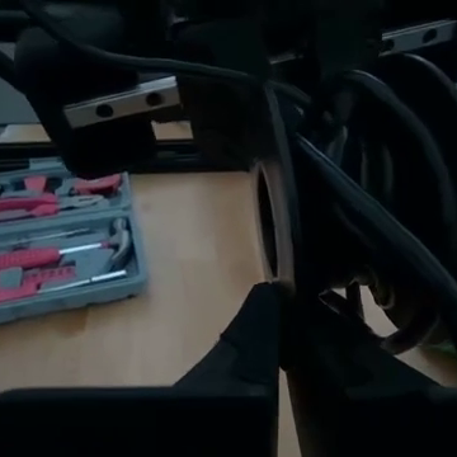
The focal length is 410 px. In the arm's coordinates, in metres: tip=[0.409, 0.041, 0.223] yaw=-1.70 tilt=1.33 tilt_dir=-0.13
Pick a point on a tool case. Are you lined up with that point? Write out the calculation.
Tool case: at (27, 265)
Where the gripper would land if lowered vertically: (281, 300)
Gap right in the image ≈ -0.221 m
Gap up in the image ≈ 0.240 m
Image right, in the arm's axes = (cos(yaw), sin(yaw)) = (cos(-1.70), sin(-1.70)) = (-0.129, -0.992)
Image up, in the arm's axes = (-sin(yaw), cos(yaw)) = (0.992, -0.129)
Move = gap right · image right + gap up · image up = -0.221 · (-0.129, -0.992) + 0.240 · (0.992, -0.129) = (0.267, 0.188) m
New position = tip + move = (0.409, 0.041) + (0.267, 0.188) = (0.676, 0.229) m
Distance to move = √(0.267² + 0.188²) = 0.327 m
Lined up (within 0.02 m)? 0.327 ≥ 0.02, so no
